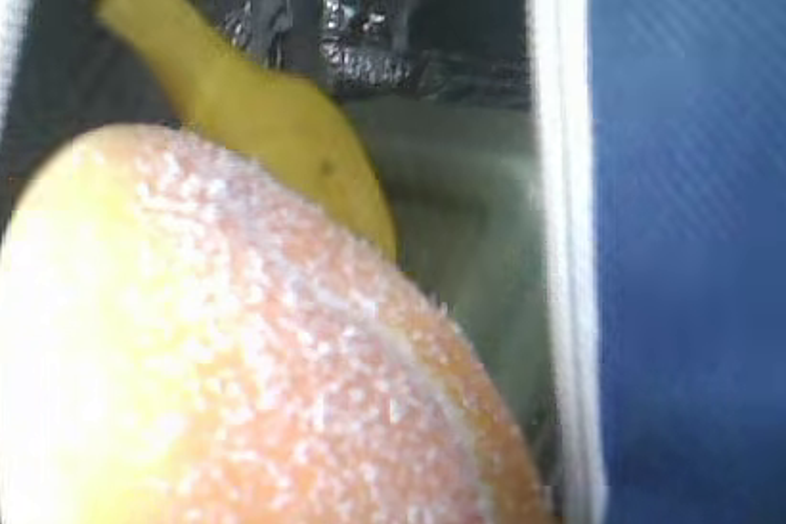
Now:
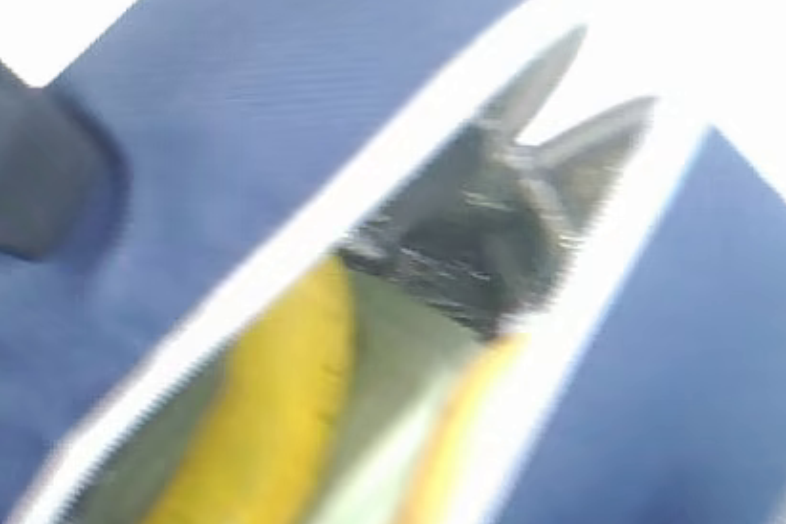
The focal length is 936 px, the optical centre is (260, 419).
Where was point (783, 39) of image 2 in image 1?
out of view
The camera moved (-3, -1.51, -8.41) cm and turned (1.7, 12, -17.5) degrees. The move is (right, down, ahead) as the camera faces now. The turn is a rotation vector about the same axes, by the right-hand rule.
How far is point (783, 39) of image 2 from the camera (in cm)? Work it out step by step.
Same point in image 1: out of view, so can't triangulate
Depth by eye: about 40.2 cm
